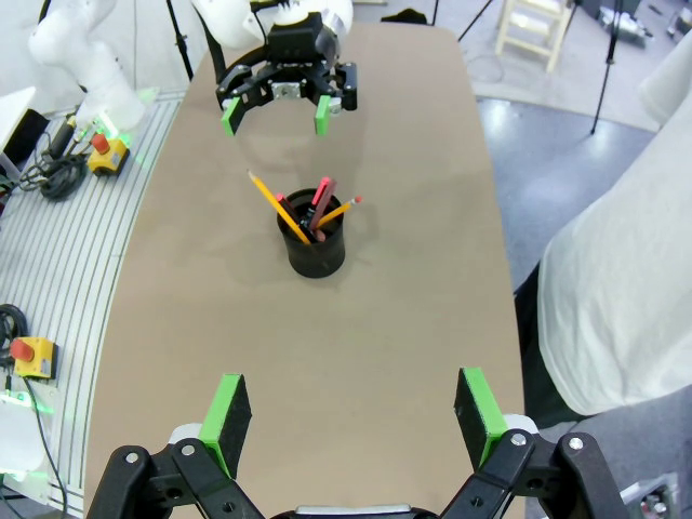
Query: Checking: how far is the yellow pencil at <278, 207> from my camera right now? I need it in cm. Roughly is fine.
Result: ~47 centimetres.
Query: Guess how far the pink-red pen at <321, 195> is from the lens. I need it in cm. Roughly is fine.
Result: ~46 centimetres.
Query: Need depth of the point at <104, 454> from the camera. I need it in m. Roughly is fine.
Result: ~0.44 metres.
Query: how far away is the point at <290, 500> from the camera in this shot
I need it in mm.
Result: ~422 millimetres.
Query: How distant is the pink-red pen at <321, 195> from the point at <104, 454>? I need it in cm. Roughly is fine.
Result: ~47 centimetres.
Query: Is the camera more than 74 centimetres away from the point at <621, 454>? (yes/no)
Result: Yes.
